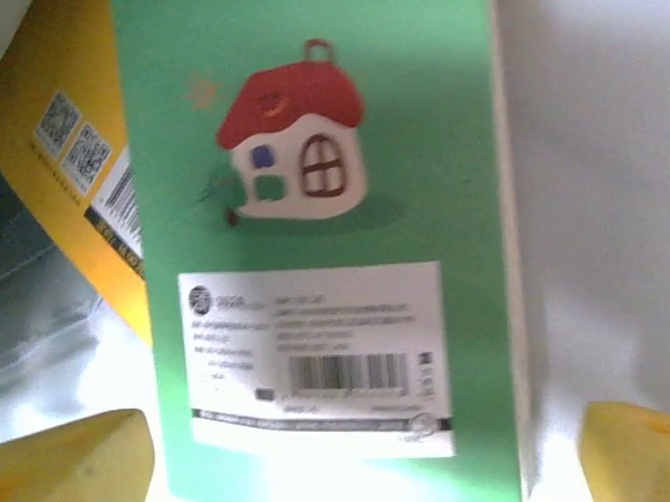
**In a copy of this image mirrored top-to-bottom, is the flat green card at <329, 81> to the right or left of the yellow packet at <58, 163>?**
Right

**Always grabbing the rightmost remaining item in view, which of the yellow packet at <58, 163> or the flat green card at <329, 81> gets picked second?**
The yellow packet

